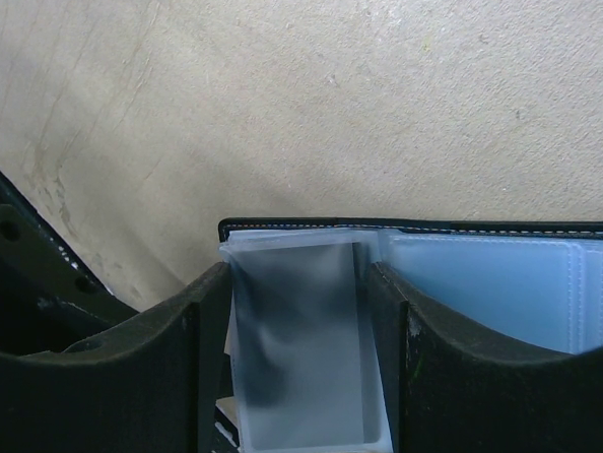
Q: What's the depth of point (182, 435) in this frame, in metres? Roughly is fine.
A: 0.09
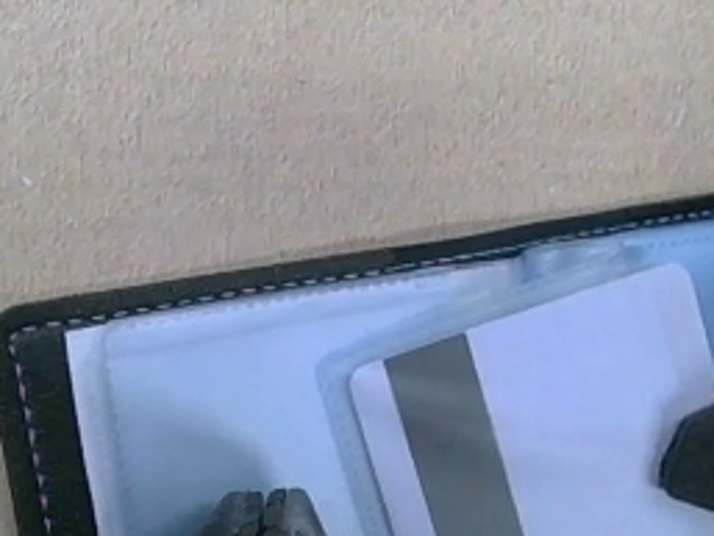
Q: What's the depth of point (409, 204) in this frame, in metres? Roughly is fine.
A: 0.16
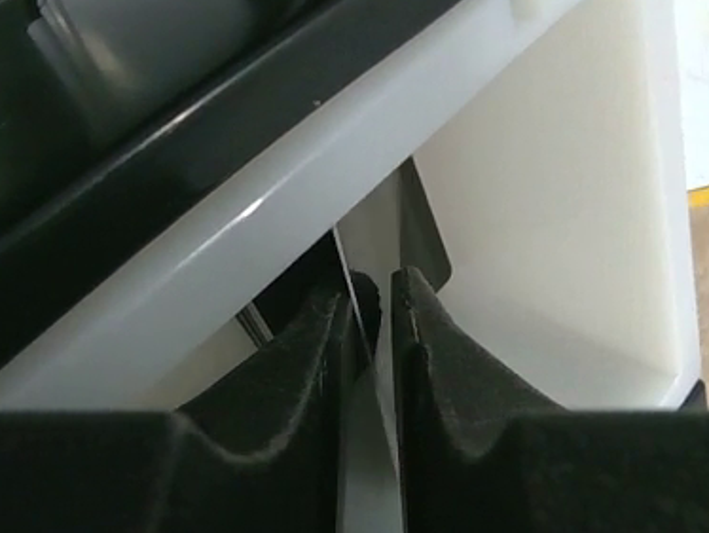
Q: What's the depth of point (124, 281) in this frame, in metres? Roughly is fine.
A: 0.07
